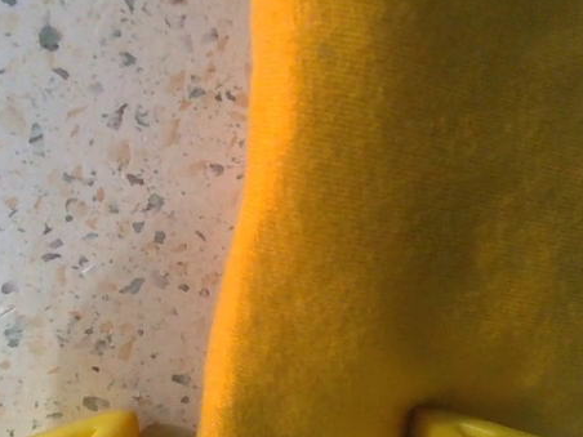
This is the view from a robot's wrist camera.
Range to the point at (235, 352)?
7.4 centimeters
What's the depth to the point at (59, 409)?
8.6 centimeters
Estimate depth: the point at (526, 239).
8.1 centimeters
Estimate how far from the lens the point at (47, 285) is.
8.3 centimeters
What distance separates the point at (106, 148) from the camera?
8.1 centimeters
The point at (159, 330): more than 5 centimeters from the lens or not? Yes or no?
yes
depth of the point at (533, 428)
9.1 centimeters
Any idea how far the point at (235, 352) is from the point at (526, 239)?
4.9 centimeters
